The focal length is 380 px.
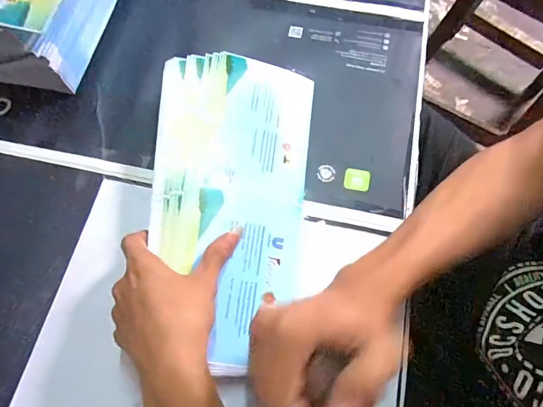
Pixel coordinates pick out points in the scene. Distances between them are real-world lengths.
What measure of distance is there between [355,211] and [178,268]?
0.18 metres

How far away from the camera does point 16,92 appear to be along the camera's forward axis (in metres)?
0.45

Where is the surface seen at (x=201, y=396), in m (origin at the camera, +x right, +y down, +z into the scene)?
(-0.045, 0.125, 0.242)

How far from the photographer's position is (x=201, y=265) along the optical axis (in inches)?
12.57

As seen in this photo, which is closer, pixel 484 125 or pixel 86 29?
pixel 86 29

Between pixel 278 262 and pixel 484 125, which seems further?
pixel 484 125

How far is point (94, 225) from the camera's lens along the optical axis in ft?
1.30

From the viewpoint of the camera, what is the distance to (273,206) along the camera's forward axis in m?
0.37

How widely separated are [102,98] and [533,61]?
1.53 meters

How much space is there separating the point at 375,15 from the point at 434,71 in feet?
3.73

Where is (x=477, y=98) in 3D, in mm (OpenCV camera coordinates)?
(774, -394, 1408)

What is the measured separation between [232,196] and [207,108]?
0.10 metres

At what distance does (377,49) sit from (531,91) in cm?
125.5

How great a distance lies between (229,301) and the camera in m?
0.34

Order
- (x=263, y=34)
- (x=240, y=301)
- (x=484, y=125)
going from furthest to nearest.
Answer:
1. (x=484, y=125)
2. (x=263, y=34)
3. (x=240, y=301)

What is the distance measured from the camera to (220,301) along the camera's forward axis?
1.100 ft

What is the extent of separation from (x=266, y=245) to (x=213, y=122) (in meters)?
0.14

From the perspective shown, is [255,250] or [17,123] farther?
[17,123]

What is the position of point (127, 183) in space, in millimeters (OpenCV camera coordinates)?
(-155, -21, 404)

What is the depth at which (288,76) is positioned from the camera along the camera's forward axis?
42.1cm

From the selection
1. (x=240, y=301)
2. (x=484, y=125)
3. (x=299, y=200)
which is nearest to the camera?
(x=240, y=301)

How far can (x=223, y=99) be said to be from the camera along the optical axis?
0.40 meters

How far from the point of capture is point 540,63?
1352mm
